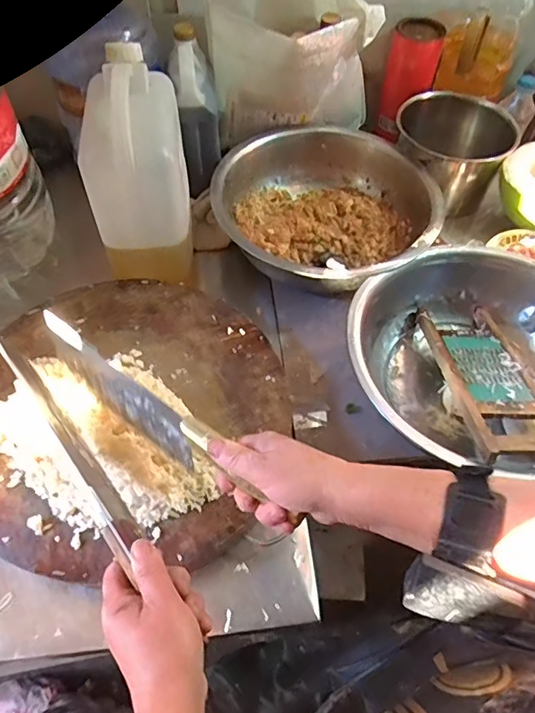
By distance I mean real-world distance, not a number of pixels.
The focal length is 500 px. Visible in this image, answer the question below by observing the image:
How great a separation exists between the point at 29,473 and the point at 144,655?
0.29 metres

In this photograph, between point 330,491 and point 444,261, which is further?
point 444,261

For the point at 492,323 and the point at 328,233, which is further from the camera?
the point at 328,233

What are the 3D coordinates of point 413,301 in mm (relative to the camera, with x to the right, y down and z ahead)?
(215, -81, 742)

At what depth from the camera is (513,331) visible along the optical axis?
0.72 metres

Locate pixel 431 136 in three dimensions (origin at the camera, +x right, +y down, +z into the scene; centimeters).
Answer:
(31.1, -41.9, 95.4)

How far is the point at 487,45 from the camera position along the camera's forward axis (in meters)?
0.88

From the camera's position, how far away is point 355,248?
0.79m

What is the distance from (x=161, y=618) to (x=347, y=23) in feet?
2.77

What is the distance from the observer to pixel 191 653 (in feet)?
1.08

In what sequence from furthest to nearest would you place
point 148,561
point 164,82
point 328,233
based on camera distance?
point 328,233 → point 164,82 → point 148,561

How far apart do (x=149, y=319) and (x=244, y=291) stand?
0.739 ft

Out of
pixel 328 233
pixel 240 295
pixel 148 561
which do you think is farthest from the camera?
pixel 240 295

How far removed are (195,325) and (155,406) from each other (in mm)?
240

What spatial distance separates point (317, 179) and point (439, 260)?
302 millimetres

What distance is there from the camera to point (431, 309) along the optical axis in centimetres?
74.8

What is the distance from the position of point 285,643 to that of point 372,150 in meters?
0.76

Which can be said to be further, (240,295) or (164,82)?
(240,295)

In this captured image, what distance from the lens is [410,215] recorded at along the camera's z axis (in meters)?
0.83

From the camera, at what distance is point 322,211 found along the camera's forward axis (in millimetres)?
817

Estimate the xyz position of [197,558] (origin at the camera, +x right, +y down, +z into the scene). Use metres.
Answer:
(-0.070, 0.205, 0.507)

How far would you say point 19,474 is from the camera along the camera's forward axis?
1.794ft

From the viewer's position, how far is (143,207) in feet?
2.05
